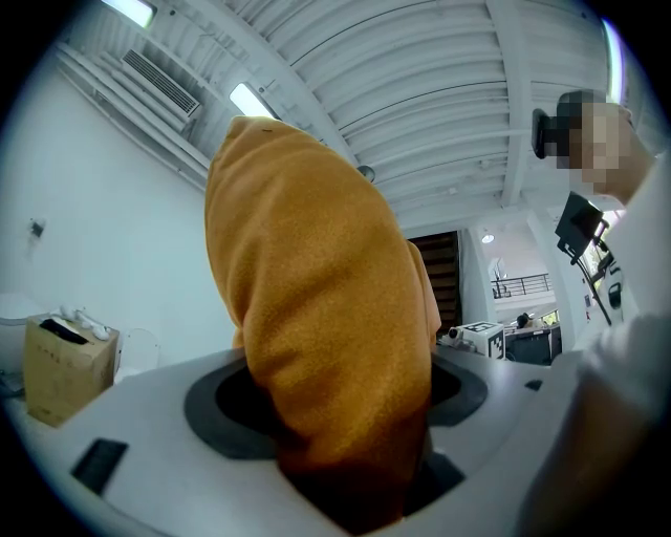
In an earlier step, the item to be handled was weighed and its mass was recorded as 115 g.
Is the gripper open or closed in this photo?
Cannot be determined; its jaws are hidden

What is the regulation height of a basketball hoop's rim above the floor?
The rim of a regulation basketball hoop is 10 feet, or about 3.05 metres, above the floor.

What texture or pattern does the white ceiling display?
Parallel ridges

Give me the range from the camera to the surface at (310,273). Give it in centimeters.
8.5 cm

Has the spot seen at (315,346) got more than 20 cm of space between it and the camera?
Nope

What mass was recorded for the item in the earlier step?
The recorded mass was 115 g.

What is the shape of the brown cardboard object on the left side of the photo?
The brown cardboard object is box-shaped, with flat rectangular sides.

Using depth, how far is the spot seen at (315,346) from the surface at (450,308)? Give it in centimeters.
324.3 cm

